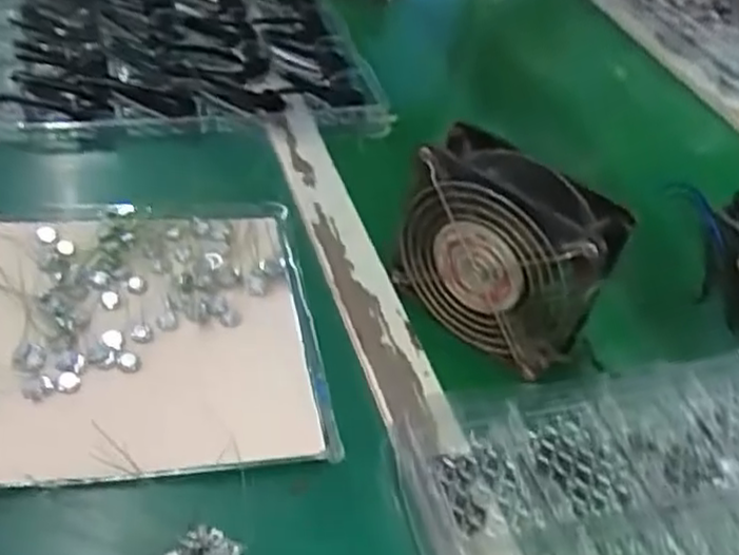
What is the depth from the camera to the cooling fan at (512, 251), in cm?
45.0
